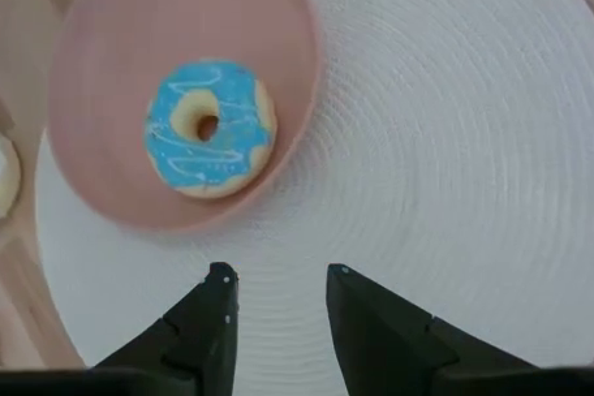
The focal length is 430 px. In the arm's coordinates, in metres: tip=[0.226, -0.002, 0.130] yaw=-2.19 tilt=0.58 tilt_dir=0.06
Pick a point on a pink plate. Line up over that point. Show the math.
Pink plate: at (155, 20)
Going straight down, the gripper lands at: (355, 259)
Error right in the image ≈ -0.130 m
Error up in the image ≈ 0.162 m
Image right, in the arm's axes = (cos(yaw), sin(yaw)) = (cos(-2.19), sin(-2.19)) = (-0.580, -0.814)
Image up, in the arm's axes = (-sin(yaw), cos(yaw)) = (0.814, -0.580)
Move = error right × image right + error up × image up = -0.130 × (-0.580, -0.814) + 0.162 × (0.814, -0.580) = (0.207, 0.012) m
Target = tip + move = (0.226, -0.002) + (0.207, 0.012) = (0.433, 0.010) m
Distance to move = √(0.207² + 0.012²) = 0.207 m
Lined up before moving (within 0.02 m)? 0.207 ≥ 0.02, so no
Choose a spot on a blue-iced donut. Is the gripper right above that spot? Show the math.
Blue-iced donut: at (207, 167)
Going straight down, the gripper lands at: (355, 259)
Error right in the image ≈ -0.076 m
Error up in the image ≈ 0.051 m
Image right, in the arm's axes = (cos(yaw), sin(yaw)) = (cos(-2.19), sin(-2.19)) = (-0.580, -0.814)
Image up, in the arm's axes = (-sin(yaw), cos(yaw)) = (0.814, -0.580)
Move = error right × image right + error up × image up = -0.076 × (-0.580, -0.814) + 0.051 × (0.814, -0.580) = (0.086, 0.032) m
Target = tip + move = (0.226, -0.002) + (0.086, 0.032) = (0.312, 0.030) m
Distance to move = √(0.086² + 0.032²) = 0.092 m
Lined up (within 0.02 m)? 0.092 ≥ 0.02, so no
